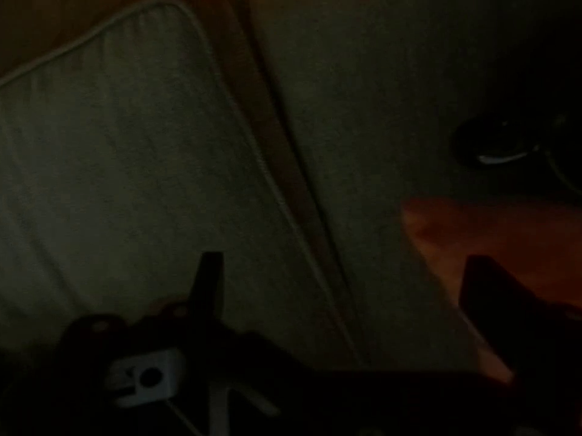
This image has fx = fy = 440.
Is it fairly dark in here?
Yes, it's quite dark.

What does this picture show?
It shows a dimly lit grey-green sofa with an orange pillow-like item and a shiny black object on the right, seen past a dark gripper.

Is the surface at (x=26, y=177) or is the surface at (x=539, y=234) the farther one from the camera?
The surface at (x=26, y=177).

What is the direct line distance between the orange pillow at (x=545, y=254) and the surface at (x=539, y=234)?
0.010 m.

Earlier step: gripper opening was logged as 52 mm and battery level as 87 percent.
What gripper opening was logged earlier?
52 mm

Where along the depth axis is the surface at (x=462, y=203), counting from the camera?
0.243 m.

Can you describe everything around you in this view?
The view is dim and looks onto grey-green upholstery, with a piped cushion on the left and a brownish strip of fabric beside it. An orange piece of fabric, likely a pillow, lies on the right, with a shiny black object above it. Dark parts of the gripper fill the bottom edge.

